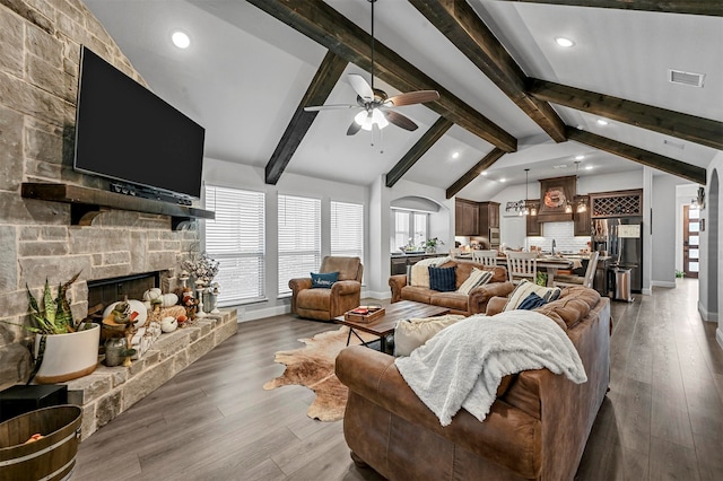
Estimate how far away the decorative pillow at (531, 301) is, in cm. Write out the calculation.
Endpoints: (518, 309), (536, 293)
Physical span: about 17.3 cm
Span in pixels = sqrt((536 - 518)^2 + (309 - 293)^2) = 24 px
Focal length: about 320 px
Depth = focal length * physical span / span in pixels = 320 * 17.3 / 24 = 230.7 cm
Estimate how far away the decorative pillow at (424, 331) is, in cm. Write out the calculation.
Endpoints: (395, 356), (458, 314)
Physical span: about 42.6 cm
Span in pixels = sqrt((458 - 395)^2 + (356 - 314)^2) = 76 px
Depth = focal length * physical span / span in pixels = 320 * 42.6 / 76 = 179.4 cm
